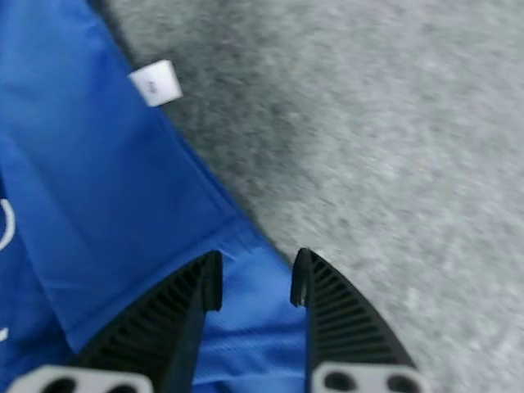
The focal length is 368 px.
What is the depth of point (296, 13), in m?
0.174
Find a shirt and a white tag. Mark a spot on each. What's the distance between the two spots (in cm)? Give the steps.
Shirt: pixel (107, 205), depth ≈ 15.4 cm
White tag: pixel (155, 83), depth ≈ 16.0 cm
Offset in the image plane ≈ 5.6 cm
Depth offset = 16.0 - 15.4 = 0.6 cm
Straight-line distance = √(offset in the image plane² + depth offset²) = √(5.6² + 0.6²) = 5.6 cm
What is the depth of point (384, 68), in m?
0.178
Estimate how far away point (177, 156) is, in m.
0.158
